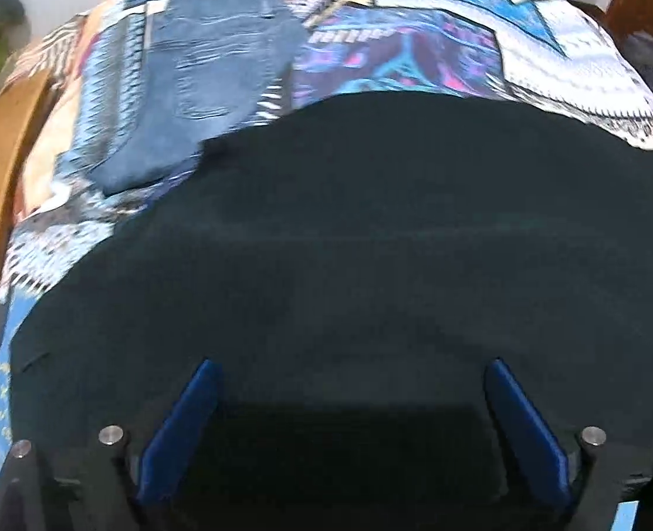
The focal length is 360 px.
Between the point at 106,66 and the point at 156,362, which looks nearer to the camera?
the point at 156,362

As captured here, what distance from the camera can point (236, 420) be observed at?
0.118 meters

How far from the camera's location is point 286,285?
0.454 feet

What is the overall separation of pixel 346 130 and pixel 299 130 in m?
0.026

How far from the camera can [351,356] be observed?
0.121 metres

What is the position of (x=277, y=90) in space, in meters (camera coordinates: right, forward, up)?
(-0.038, 0.248, 0.131)

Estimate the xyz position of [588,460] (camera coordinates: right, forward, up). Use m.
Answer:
(0.058, 0.057, -0.045)

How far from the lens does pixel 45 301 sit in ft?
0.630

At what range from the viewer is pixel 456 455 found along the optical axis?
0.325 feet

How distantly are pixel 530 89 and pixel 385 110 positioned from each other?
0.686 ft

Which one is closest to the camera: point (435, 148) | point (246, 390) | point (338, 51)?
point (246, 390)

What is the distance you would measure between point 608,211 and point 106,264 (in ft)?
0.926

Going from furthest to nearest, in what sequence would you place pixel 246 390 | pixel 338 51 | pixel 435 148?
pixel 338 51 > pixel 435 148 > pixel 246 390

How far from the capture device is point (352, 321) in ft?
0.414

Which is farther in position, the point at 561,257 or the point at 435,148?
the point at 435,148

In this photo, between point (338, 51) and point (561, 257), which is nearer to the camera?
point (561, 257)

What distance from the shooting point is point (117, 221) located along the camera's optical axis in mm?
264

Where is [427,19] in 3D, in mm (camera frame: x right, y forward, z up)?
(84, 253, 215)

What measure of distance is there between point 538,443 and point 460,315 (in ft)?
0.190

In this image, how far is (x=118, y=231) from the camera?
19.3cm

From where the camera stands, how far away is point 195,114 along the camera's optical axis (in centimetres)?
31.8

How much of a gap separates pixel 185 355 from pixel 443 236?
11.6cm

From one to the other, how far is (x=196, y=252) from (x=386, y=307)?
0.089 m
